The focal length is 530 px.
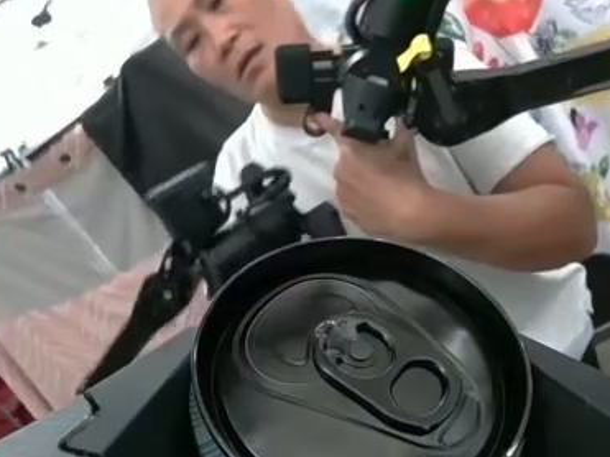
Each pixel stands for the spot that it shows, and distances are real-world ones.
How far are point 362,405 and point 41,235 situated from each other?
1722mm

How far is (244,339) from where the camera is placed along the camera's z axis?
92 millimetres

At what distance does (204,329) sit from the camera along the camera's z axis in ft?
0.30

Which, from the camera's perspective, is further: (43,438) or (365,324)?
(365,324)

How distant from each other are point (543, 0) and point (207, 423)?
3.560ft

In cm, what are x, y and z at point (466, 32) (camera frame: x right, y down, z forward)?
(28.8, -35.0, 97.2)

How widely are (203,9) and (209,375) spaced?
0.65 m

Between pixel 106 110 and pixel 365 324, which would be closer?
pixel 365 324

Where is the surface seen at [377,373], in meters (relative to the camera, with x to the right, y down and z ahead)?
(0.012, 0.024, 0.087)

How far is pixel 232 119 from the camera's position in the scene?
4.893ft

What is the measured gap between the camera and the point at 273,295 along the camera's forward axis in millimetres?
98

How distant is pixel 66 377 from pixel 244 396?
66.94 inches

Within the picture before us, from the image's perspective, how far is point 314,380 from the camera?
86 millimetres

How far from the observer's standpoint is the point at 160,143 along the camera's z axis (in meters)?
1.55

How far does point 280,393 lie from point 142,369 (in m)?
0.02

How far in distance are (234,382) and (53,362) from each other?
1.70 metres

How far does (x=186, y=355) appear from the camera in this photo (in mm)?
89

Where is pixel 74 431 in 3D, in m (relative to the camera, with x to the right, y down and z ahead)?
(-0.028, 0.024, 0.062)

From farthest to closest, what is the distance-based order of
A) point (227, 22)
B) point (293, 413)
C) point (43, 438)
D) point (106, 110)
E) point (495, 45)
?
point (106, 110), point (495, 45), point (227, 22), point (293, 413), point (43, 438)

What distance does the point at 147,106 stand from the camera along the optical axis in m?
1.54

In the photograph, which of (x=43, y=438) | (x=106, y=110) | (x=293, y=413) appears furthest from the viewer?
(x=106, y=110)

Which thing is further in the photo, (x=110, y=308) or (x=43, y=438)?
(x=110, y=308)

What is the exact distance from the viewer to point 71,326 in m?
1.58
